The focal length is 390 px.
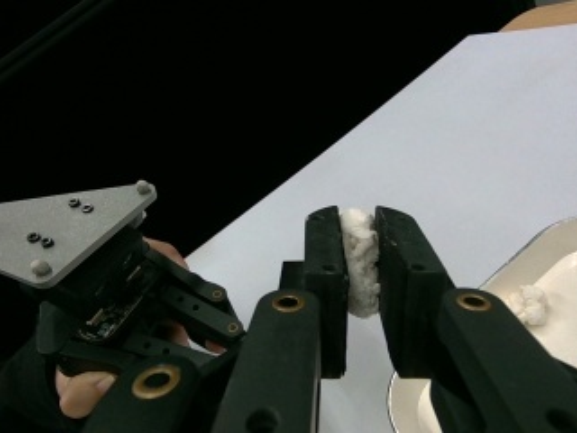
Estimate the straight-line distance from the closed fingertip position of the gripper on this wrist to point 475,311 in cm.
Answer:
4.9

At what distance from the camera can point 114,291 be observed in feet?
0.643

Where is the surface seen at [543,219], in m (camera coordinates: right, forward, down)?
(0.154, 0.223, 0.002)

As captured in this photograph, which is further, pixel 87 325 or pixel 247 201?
pixel 247 201

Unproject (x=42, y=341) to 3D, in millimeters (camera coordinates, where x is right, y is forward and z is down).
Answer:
(-114, 193, 59)

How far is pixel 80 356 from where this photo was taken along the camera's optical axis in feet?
0.618

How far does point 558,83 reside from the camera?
1.028 feet

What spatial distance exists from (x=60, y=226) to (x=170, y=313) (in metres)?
0.070

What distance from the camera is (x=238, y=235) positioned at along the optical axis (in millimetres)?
467

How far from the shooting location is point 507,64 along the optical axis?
0.391 m

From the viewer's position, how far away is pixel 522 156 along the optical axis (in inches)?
10.81

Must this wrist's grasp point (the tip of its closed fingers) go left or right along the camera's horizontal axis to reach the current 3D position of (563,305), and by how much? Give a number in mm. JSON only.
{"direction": "right", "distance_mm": 114}

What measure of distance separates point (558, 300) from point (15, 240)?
0.244 meters

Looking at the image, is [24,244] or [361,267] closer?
[361,267]

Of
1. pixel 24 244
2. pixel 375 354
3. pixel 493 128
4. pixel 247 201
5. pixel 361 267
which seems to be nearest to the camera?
pixel 361 267

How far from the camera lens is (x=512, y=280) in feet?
0.634

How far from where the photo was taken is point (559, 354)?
6.44 inches

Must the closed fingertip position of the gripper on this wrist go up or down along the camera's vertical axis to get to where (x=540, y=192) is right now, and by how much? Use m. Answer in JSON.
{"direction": "up", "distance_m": 0.022}

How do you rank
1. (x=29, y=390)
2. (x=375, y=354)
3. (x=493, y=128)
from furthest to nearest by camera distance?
(x=493, y=128) → (x=29, y=390) → (x=375, y=354)

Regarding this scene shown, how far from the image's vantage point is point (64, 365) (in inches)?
7.70

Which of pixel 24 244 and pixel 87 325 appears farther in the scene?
pixel 87 325

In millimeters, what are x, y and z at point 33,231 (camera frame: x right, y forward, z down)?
(-104, 169, 6)

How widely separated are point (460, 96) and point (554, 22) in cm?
16.7

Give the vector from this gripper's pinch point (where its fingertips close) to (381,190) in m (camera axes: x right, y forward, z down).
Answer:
(0.068, 0.245, -0.031)

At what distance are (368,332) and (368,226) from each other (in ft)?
0.498

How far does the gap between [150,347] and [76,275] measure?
1.93 inches

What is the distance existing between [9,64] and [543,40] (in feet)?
3.543
